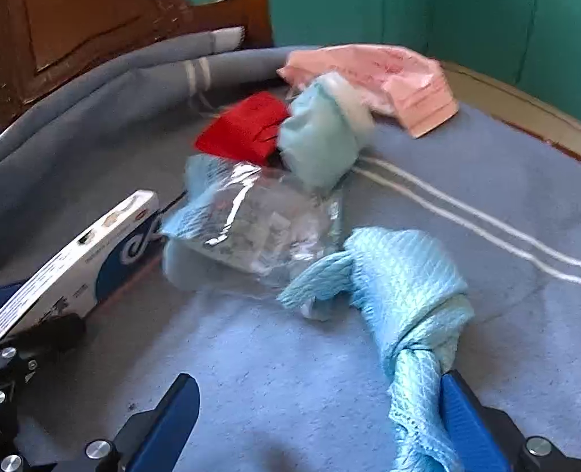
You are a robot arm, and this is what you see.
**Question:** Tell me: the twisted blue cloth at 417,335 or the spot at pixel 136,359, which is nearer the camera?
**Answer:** the twisted blue cloth at 417,335

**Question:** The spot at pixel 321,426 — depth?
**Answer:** 121 millimetres

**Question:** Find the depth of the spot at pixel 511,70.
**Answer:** 1080 millimetres

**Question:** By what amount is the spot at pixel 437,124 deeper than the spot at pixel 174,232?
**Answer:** 74 millimetres

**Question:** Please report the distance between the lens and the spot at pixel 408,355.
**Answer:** 110 millimetres

